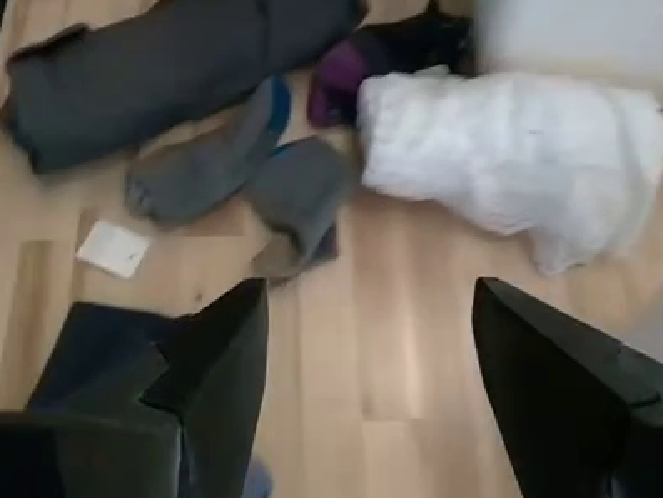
To push the white garment at pixel <533, 149> out of the shot without it ever being centred, should the camera turn left or right? Left.
If a perception system reported the white tag at pixel <114, 248>'s side relative to the gripper in the camera view with left and right swapped by a bug, which side would it report, right or left? Right.
From the point of view of a person staring straight into this camera, is the cloth at pixel <129, 79> toward their right or left? Right.
